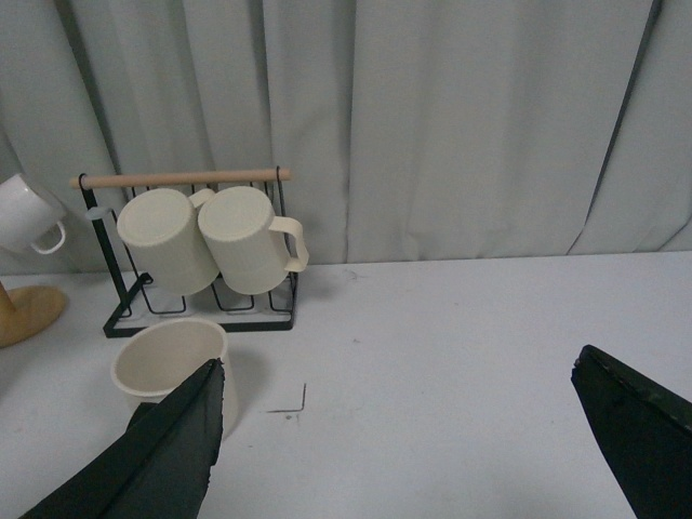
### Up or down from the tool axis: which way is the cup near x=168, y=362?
It's down in the gripper's frame.

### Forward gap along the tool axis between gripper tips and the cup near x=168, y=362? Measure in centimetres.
Still 23 centimetres.

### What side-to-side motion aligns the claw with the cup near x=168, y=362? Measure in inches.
7 inches left or so.

